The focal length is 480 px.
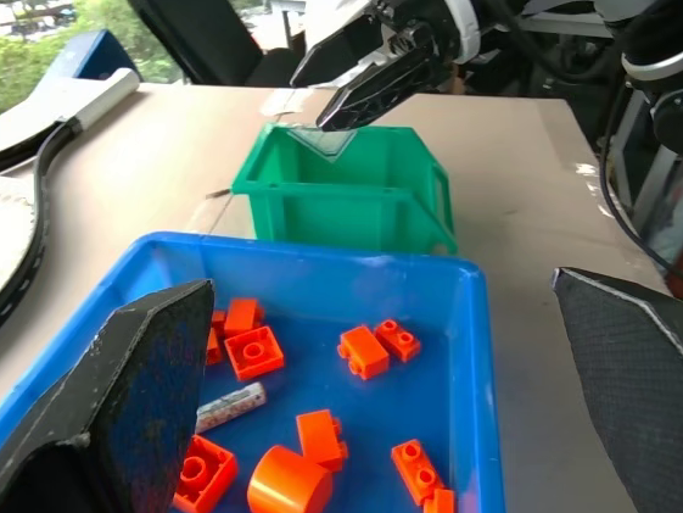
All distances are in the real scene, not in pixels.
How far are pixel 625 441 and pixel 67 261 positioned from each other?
16.51 inches

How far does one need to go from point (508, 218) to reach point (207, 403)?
0.980 feet

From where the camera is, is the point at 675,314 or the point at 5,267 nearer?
the point at 675,314

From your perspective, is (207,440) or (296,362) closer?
(207,440)

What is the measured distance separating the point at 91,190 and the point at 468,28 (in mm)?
391

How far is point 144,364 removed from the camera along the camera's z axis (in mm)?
67

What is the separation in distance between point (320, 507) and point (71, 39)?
1.147 m

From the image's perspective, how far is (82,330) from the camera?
0.260 m

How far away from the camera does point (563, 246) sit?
1.303 feet

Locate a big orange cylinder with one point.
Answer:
(289, 494)

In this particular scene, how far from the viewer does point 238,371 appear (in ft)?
0.921

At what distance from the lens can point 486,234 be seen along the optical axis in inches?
16.13

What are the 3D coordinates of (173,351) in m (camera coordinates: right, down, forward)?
(-0.027, 0.015, 0.077)

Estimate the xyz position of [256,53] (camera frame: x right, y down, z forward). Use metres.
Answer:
(-0.208, -0.497, 1.184)

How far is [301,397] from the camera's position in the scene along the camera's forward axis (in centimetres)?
27.9

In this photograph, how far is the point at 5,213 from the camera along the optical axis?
440 millimetres

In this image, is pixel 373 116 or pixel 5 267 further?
pixel 5 267

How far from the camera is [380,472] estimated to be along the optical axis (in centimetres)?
24.3
